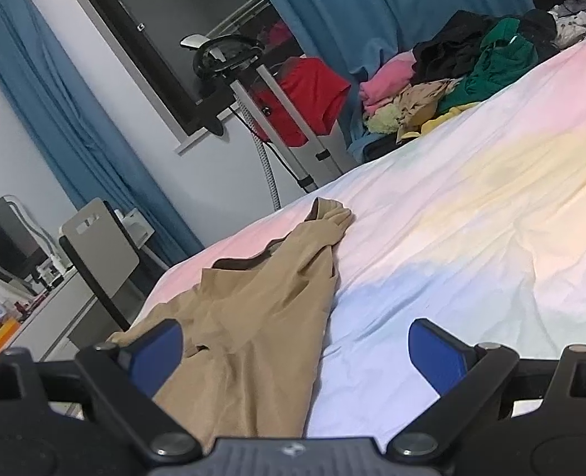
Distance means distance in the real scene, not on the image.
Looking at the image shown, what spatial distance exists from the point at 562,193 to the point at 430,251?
15.6cm

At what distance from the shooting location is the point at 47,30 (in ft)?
5.369

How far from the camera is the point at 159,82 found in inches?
73.59

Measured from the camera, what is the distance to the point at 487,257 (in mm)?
362

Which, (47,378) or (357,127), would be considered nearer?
(47,378)

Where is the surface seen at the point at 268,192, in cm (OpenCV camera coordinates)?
(-11.5, -21.4, 191.8)

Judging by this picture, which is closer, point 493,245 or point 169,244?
point 493,245

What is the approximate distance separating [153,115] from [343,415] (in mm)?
1848

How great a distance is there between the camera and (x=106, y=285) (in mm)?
1461

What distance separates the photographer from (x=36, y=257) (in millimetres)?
1656

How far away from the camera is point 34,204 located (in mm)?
1781

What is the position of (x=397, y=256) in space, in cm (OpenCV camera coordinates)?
(11.8, 2.1, 45.9)

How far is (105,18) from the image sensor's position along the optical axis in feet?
5.570

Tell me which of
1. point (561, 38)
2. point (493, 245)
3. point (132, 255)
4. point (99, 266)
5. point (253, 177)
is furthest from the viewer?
point (253, 177)

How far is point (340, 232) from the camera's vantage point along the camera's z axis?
1.868 ft

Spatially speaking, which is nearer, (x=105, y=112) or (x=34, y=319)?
(x=34, y=319)

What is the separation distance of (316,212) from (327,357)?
262 millimetres

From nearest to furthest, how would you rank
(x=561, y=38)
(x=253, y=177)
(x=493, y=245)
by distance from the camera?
1. (x=493, y=245)
2. (x=561, y=38)
3. (x=253, y=177)

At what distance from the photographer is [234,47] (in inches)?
49.30

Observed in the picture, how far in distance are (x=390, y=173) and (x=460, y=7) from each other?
118.5 cm

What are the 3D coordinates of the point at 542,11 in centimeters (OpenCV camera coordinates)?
(79.7, -71.4, 99.4)

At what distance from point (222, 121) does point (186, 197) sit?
1.480ft

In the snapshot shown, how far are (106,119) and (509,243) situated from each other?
6.432 ft
